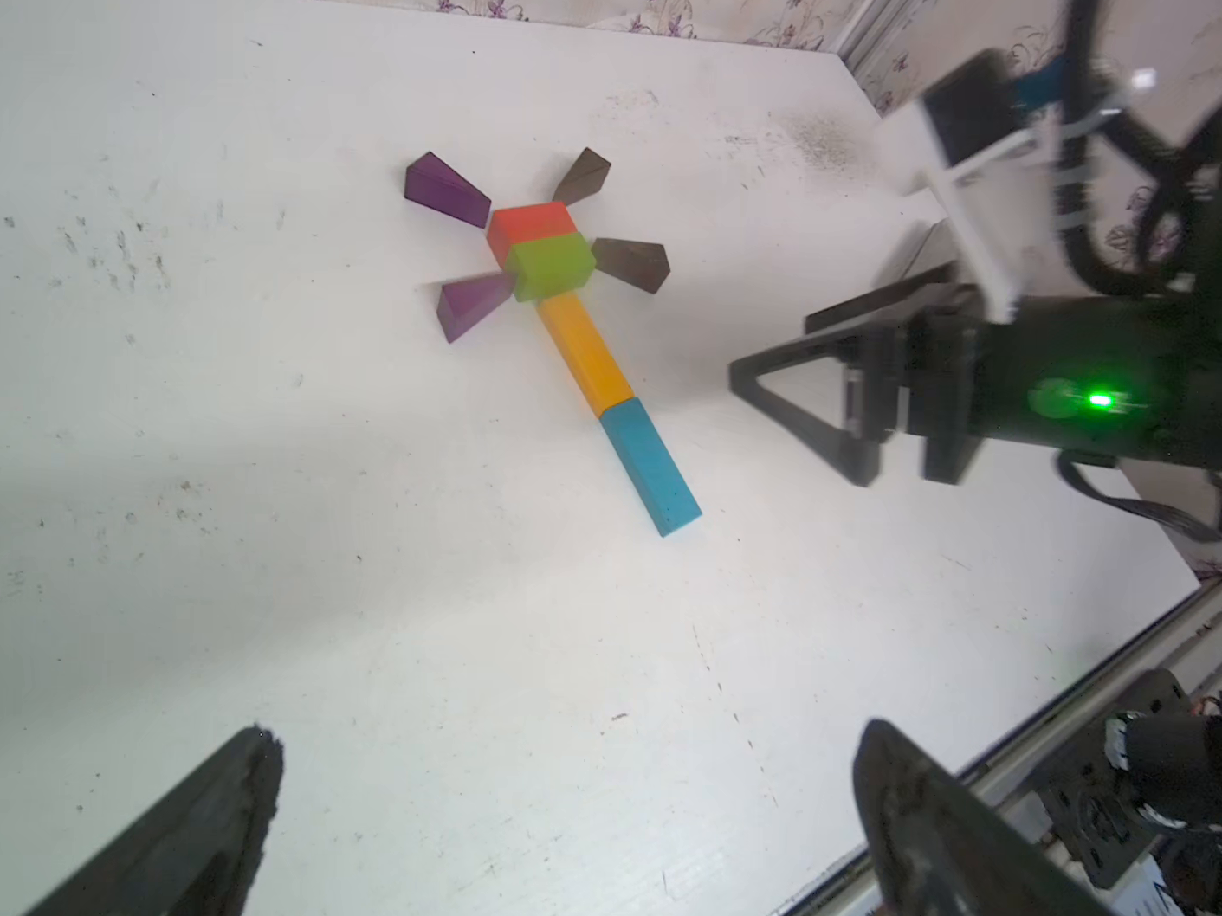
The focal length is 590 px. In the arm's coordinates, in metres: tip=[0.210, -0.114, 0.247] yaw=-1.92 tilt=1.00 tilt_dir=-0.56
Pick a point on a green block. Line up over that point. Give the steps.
Green block: at (552, 264)
Where the gripper would land: (423, 760)
Error right in the picture ~ 0.055 m
Error up in the picture ~ 0.298 m
Picture right, in the arm's axes = (cos(yaw), sin(yaw)) = (cos(-1.92), sin(-1.92)) = (-0.342, -0.940)
Picture up, in the arm's axes = (-sin(yaw), cos(yaw)) = (0.940, -0.342)
Move = error right * picture right + error up * picture up = 0.055 * (-0.342, -0.940) + 0.298 * (0.940, -0.342) = (0.261, -0.154) m
New position = tip + move = (0.210, -0.114) + (0.261, -0.154) = (0.471, -0.268) m
Length of the move = sqrt(0.261**2 + (-0.154)**2) = 0.303 m
Lined up already (within 0.02 m)? 0.303 >= 0.02, so no
